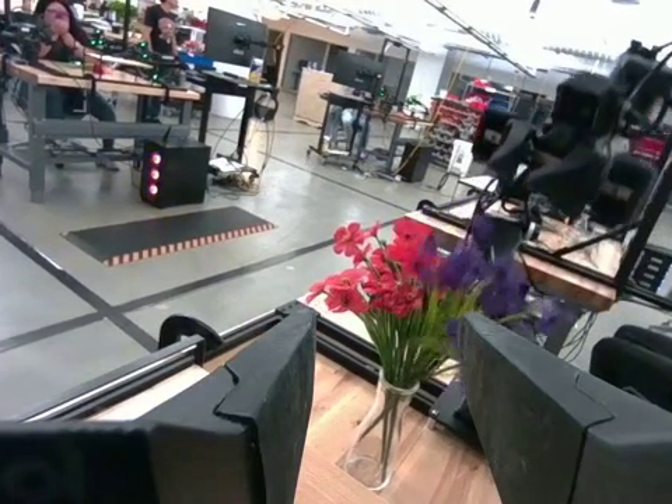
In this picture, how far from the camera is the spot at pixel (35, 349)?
About 178 centimeters
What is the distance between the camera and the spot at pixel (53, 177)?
About 339 centimeters
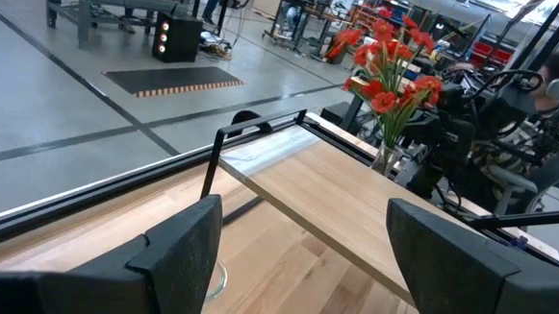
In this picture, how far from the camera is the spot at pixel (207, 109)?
About 270 centimeters
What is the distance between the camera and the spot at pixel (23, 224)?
About 36 centimeters
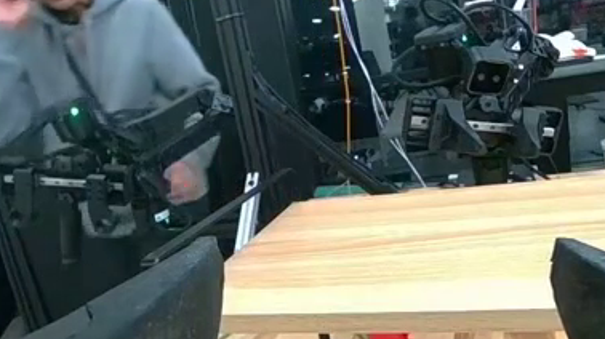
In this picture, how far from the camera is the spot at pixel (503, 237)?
About 29 centimeters
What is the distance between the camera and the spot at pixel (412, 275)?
About 27 centimeters
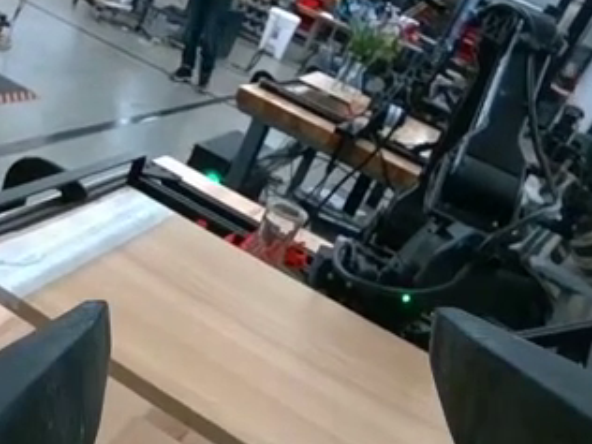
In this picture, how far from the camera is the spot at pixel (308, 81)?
About 215 centimeters
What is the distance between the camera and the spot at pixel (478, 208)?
About 57 centimeters
